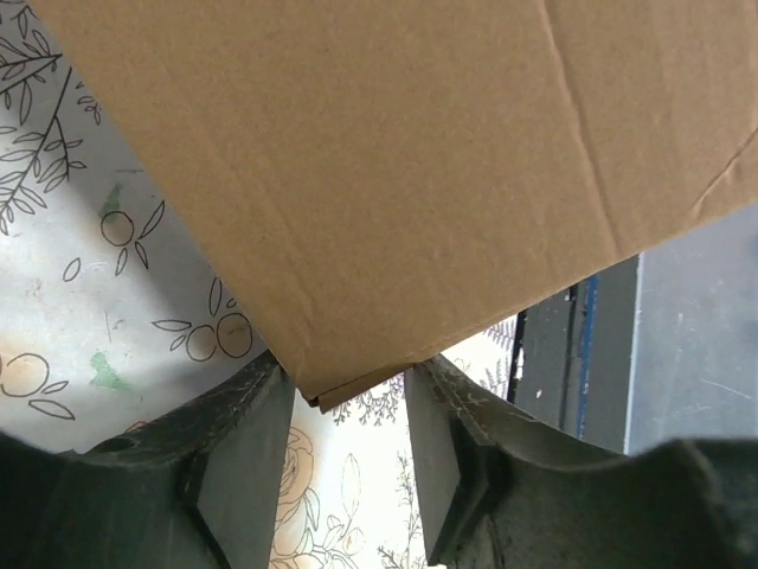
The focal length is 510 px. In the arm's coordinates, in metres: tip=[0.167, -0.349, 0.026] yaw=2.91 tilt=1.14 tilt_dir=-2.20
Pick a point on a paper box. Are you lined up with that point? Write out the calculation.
Paper box: at (416, 157)
Where the gripper would land if lowered straight down: (312, 353)
Error right in the image ≈ -0.027 m, ignoring height (the point only appears right of the landing spot because of the viewpoint)
Error up in the image ≈ 0.037 m
Image right, in the arm's axes = (cos(yaw), sin(yaw)) = (cos(2.91), sin(2.91)) = (-0.973, 0.230)
Image up, in the arm's axes = (-sin(yaw), cos(yaw)) = (-0.230, -0.973)
Move = error right × image right + error up × image up = -0.027 × (-0.973, 0.230) + 0.037 × (-0.230, -0.973) = (0.018, -0.042) m
Goal = tip + move = (0.167, -0.349) + (0.018, -0.042) = (0.185, -0.391) m
Distance to move = √(0.018² + (-0.042)²) = 0.046 m
Lined up (within 0.02 m)? 0.046 ≥ 0.02, so no
